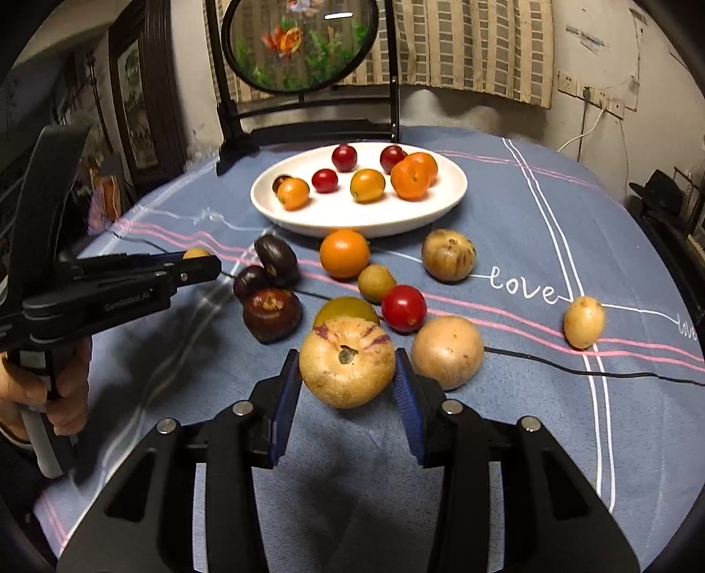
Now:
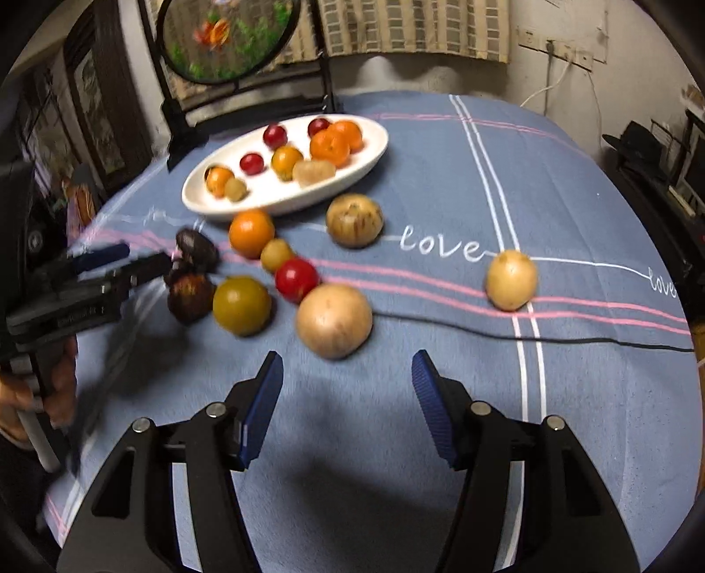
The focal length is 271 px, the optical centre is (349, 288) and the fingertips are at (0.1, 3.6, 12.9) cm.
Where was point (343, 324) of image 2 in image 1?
[468, 356]
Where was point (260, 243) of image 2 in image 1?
[358, 265]
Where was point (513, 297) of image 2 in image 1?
[588, 337]
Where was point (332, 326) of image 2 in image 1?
[459, 357]
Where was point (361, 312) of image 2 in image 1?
[480, 345]
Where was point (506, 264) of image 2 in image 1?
[585, 308]
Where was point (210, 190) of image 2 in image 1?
[281, 200]
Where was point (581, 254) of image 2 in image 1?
[629, 302]
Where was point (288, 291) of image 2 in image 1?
[399, 319]
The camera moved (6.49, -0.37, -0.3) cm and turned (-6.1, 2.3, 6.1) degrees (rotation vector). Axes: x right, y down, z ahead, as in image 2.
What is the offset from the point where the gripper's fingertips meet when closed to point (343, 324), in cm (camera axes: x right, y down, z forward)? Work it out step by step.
Same point in image 1: (468, 356)
Lens distortion: too large to triangulate
Estimated depth ≈ 13.8 cm
Right of the camera = (x − centre x) × depth / focal length = (343 − 349) × 13.8 / 271 = -0.3 cm
Down from the camera = (y − centre y) × depth / focal length = (324 − 288) × 13.8 / 271 = 1.8 cm
From the fingertips = (right, down, depth) − fingertips = (-0.3, 1.8, 13.8) − (0.1, 3.6, 12.9) = (-0.4, -1.8, 0.9) cm
Between the fingers? maybe
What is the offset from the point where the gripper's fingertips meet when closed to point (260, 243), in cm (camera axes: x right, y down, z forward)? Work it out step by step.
Same point in image 1: (358, 265)
Lens distortion: small
With the camera's turn undone = (358, 265) rotated by (6.1, -2.3, -6.1) degrees = (343, 235)
Disparity in x = 343 − 260 = 83 px
Pixels from centre = 343 − 349 = -6 px
Depth = (focal length × move right − pixels from centre × move ahead) / disparity = (271 × 6.49 − (-6) × (-0.3)) / 83 = (1758.79 − 1.8) / 83 = 1756.99 / 83 = 21.2 cm
Right of the camera ≈ -7.3 cm
Down from the camera ≈ -3.6 cm
From the fingertips = (right, down, depth) − fingertips = (-7.3, -3.6, 21.2) − (0.1, 3.6, 12.9) = (-7.4, -7.2, 8.3) cm
Between the fingers? no
